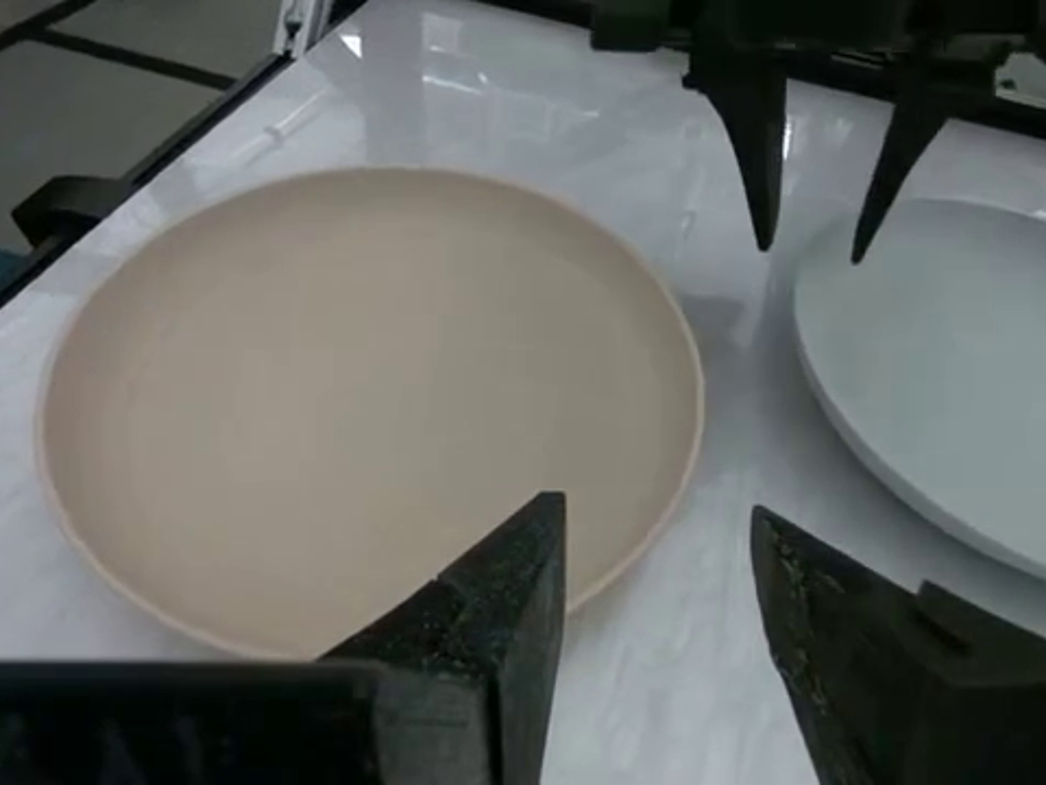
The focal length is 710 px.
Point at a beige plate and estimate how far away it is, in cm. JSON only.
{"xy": [362, 393], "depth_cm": 24.1}
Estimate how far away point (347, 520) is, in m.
0.21
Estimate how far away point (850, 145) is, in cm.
38.9
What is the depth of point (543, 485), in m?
0.22
